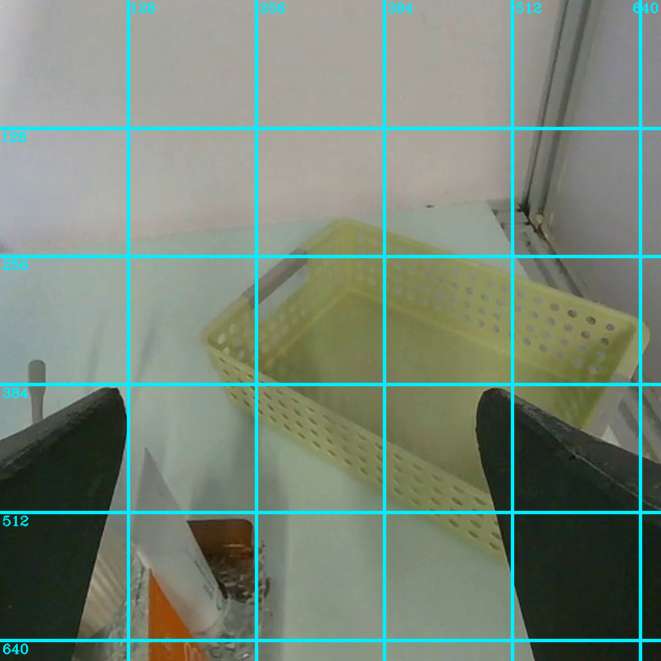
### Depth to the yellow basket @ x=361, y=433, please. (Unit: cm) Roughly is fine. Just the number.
40

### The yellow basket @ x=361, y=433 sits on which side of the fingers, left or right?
right

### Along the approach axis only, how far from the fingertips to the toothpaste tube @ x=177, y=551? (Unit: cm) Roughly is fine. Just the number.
2

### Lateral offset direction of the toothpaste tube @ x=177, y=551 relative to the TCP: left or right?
left

